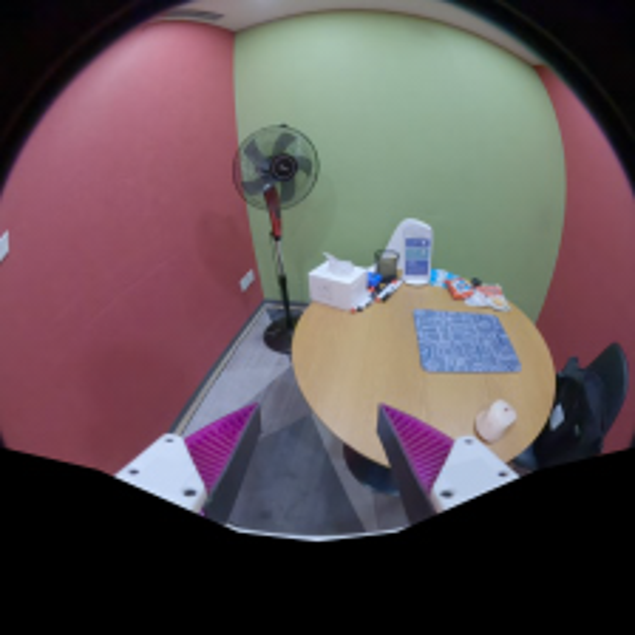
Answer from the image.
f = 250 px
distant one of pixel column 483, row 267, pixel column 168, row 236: Pixel column 483, row 267
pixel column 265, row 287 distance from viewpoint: 2.0 meters
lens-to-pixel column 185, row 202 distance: 1.1 meters
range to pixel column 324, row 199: 1.5 meters
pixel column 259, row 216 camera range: 1.7 meters
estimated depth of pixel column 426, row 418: 0.4 meters
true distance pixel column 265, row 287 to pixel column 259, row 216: 0.6 meters
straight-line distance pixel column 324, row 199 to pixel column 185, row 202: 0.9 meters
